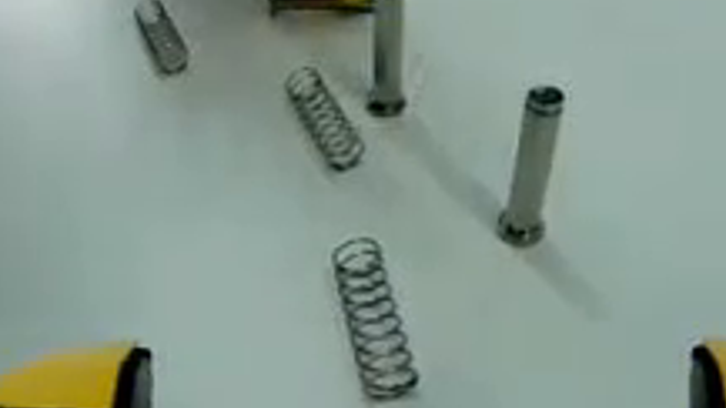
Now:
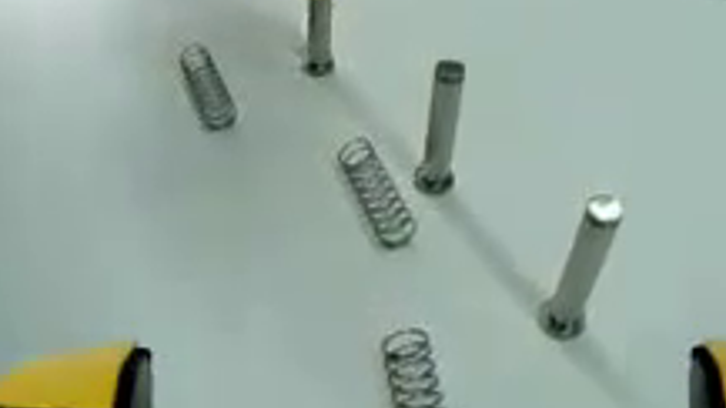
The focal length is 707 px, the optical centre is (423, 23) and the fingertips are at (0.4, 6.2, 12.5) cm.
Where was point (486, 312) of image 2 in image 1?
[440, 226]
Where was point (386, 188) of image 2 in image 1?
[334, 115]
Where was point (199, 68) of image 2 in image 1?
[153, 20]
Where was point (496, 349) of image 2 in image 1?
[453, 262]
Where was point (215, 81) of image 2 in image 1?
[169, 30]
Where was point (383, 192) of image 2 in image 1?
[331, 118]
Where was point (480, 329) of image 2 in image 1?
[434, 244]
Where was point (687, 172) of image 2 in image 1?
[650, 96]
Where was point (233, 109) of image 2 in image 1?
[186, 54]
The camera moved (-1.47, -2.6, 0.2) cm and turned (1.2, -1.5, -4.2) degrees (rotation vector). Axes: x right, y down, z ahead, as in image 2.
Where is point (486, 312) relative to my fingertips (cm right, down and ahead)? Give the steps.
Match in image 1: (440, 226)
Lens distortion: too large to triangulate
Depth ≈ 23.2 cm
Right of the camera ≈ 2.2 cm
Down from the camera ≈ 10.1 cm
Offset = (right, down, depth) - fingertips = (2.2, 10.1, 23.2) - (0.4, 6.2, 12.5) = (1.8, 3.9, 10.7) cm
Would closing now pinch that exact spot? no
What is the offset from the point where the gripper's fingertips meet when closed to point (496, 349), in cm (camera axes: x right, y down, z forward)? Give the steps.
Match in image 1: (453, 262)
Lens distortion: too large to triangulate
Depth ≈ 21.8 cm
Right of the camera ≈ 2.4 cm
Down from the camera ≈ 10.9 cm
Offset = (right, down, depth) - fingertips = (2.4, 10.9, 21.8) - (0.4, 6.2, 12.5) = (2.0, 4.7, 9.3) cm
Would closing now pinch that exact spot? no
